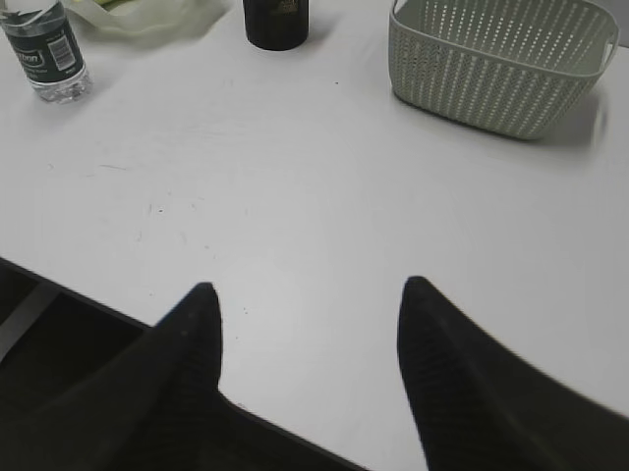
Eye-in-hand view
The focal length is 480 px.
camera to the spot at pixel (x=132, y=287) distance pls
Roughly is fine.
0.38m.
Please compute the straight-line distance between the spot at pixel (x=316, y=246) and the spot at pixel (x=484, y=168). Roughly is fine.
0.19m.
Can you tell me which is farther away, the spot at pixel (x=46, y=374) or the spot at pixel (x=500, y=444)?
The spot at pixel (x=46, y=374).
Check whether the spot at pixel (x=484, y=168) lies at a greater depth than the spot at pixel (x=316, y=246). Reply YES or NO.
YES.
Using depth, how far is the spot at pixel (x=500, y=444) from the spot at pixel (x=22, y=434)? Roughly is fine.
0.06m.
Okay, the spot at pixel (x=22, y=434) versus the spot at pixel (x=455, y=391): which one's closer to the camera?
The spot at pixel (x=22, y=434).
Could you tell me how far apart the spot at pixel (x=455, y=391) and the spot at pixel (x=132, y=287) really are? Roughly is fine.
0.34m.
